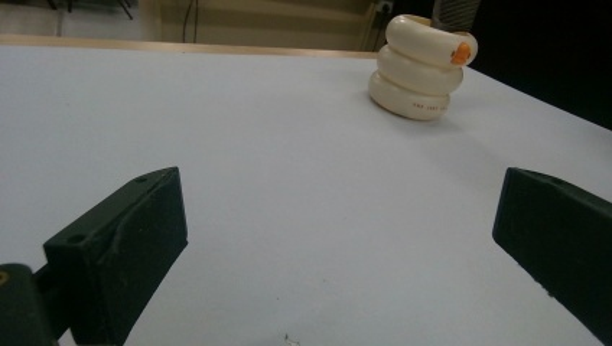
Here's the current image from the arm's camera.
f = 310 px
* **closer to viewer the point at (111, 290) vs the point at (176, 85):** the point at (111, 290)
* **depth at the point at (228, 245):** 0.174 metres
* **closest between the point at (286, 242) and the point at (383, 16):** the point at (286, 242)
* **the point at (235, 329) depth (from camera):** 0.139 metres
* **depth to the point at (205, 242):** 0.172 metres
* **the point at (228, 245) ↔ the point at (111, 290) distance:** 0.115 metres
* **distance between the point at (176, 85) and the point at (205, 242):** 0.205 metres
